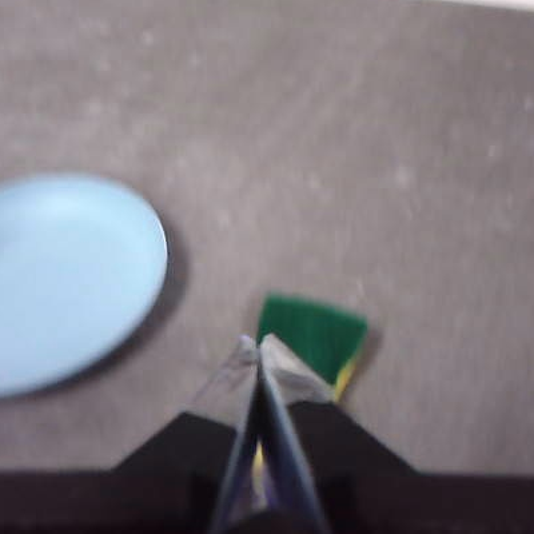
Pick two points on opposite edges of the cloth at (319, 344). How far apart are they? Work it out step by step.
Real span ≈ 6.4 cm
Endpoints: (259, 319), (355, 359)
Apparent span = sqrt((355 - 259)^2 + (359 - 319)^2) = 104 px
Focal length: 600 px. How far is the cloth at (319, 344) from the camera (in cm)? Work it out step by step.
Distance = focal length * real span / apparent span = 600 * 6.4 / 104 = 36.9 cm
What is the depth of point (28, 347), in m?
0.408
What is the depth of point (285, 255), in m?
0.457
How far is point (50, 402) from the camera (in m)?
0.385
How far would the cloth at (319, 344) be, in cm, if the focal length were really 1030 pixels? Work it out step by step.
Distance = focal length * real span / apparent span = 1030 * 6.4 / 104 = 63.4 cm
